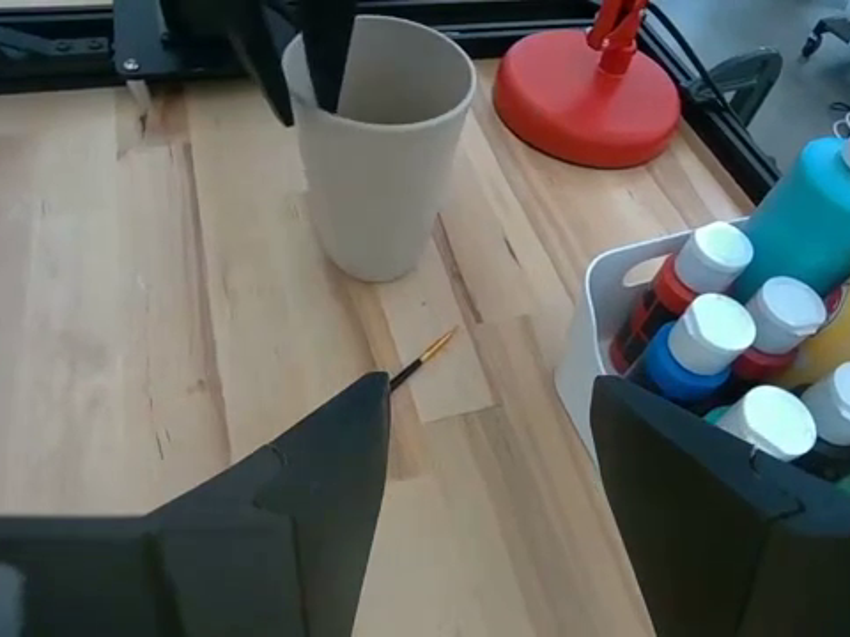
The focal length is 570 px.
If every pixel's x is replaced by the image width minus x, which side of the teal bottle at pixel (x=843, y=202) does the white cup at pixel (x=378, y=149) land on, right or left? Right.
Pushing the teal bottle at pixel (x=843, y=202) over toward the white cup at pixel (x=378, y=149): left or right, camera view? Left.
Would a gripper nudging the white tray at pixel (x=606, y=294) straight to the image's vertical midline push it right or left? Left.
